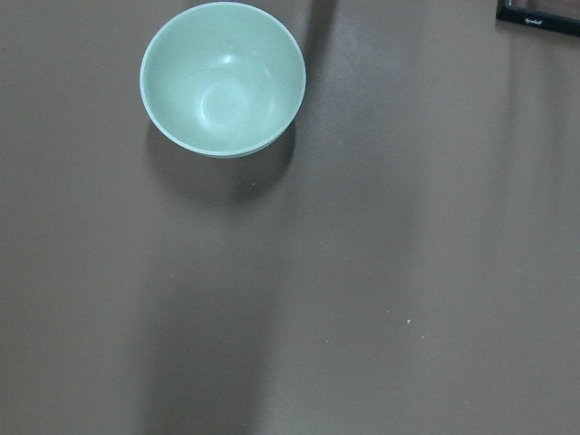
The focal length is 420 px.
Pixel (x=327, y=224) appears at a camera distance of 14.8 inches.
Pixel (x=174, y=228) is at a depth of 14.7 inches.
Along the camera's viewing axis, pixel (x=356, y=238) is 14.8 inches out.
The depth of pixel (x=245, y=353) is 14.0 inches.
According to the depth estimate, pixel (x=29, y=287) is 14.2 inches from the camera.
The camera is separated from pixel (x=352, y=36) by 16.2 inches.
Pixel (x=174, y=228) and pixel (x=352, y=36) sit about 9.9 inches from each other.
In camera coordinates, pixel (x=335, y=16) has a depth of 16.4 inches.
